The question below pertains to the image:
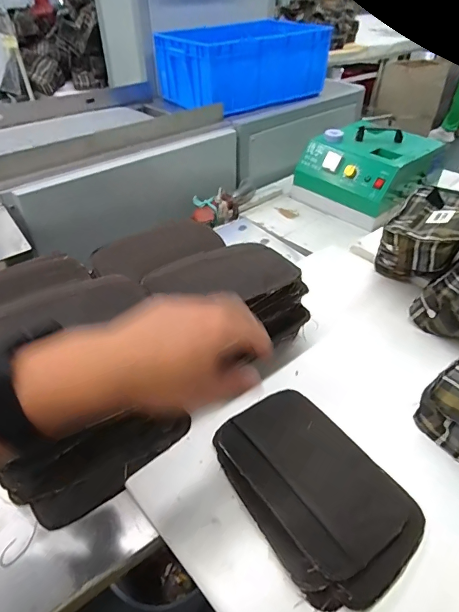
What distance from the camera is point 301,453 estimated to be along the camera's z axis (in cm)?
46.9

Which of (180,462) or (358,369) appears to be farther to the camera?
(358,369)

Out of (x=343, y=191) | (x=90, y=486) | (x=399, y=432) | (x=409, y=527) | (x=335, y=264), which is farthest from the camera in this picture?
(x=343, y=191)

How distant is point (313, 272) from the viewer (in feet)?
2.445

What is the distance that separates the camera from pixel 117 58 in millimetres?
1598

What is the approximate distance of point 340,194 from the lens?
3.874 feet

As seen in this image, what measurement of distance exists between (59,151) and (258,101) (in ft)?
2.323

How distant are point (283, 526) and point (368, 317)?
1.250ft

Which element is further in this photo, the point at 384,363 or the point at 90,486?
the point at 384,363

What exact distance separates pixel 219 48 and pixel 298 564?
1283 millimetres

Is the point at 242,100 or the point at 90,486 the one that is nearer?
the point at 90,486

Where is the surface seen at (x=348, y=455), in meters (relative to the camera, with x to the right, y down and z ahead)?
(0.136, 0.171, 0.460)

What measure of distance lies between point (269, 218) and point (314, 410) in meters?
0.801

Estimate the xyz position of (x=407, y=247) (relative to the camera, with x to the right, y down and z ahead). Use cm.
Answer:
(29.3, -9.7, 66.3)

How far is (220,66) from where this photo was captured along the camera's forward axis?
1.211m

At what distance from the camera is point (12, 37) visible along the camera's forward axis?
4.860 feet

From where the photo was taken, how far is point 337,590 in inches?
14.54

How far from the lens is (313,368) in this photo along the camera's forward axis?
581 mm

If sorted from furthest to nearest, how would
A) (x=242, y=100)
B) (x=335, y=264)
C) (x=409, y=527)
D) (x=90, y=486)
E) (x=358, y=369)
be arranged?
(x=242, y=100)
(x=335, y=264)
(x=358, y=369)
(x=90, y=486)
(x=409, y=527)

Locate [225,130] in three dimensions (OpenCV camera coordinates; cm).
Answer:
(-1.1, -51.0, 116.8)

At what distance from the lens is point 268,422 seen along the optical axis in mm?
491

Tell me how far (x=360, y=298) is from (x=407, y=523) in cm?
38.2
